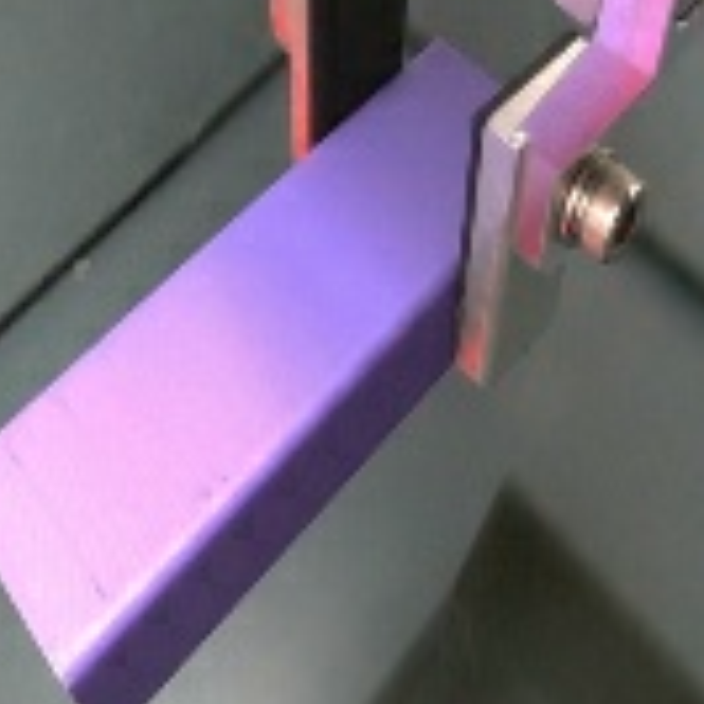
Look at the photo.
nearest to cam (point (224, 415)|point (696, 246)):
point (224, 415)
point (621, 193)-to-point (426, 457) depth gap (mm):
216
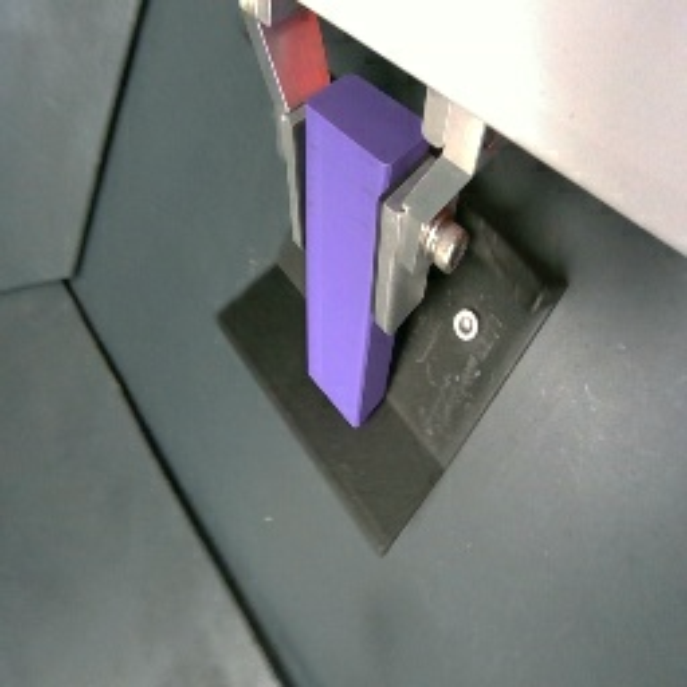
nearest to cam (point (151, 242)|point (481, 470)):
point (481, 470)
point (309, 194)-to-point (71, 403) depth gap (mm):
177
